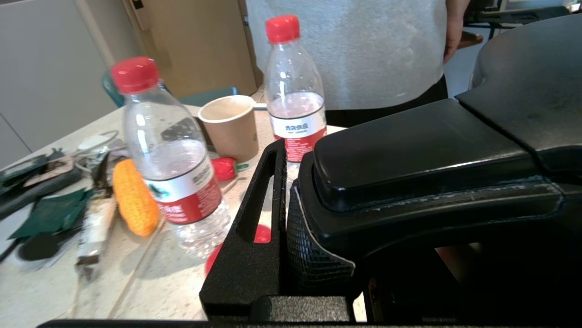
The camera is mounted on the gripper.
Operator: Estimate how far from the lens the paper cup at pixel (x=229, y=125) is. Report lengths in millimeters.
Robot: Roughly 396mm
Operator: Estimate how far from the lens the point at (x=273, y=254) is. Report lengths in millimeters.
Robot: Roughly 79mm
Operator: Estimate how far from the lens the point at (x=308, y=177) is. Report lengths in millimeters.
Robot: Roughly 83mm
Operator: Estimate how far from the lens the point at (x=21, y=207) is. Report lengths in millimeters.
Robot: Roughly 441mm
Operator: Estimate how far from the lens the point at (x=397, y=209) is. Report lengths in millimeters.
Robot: Roughly 65mm
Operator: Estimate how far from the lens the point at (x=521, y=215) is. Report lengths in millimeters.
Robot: Roughly 61mm
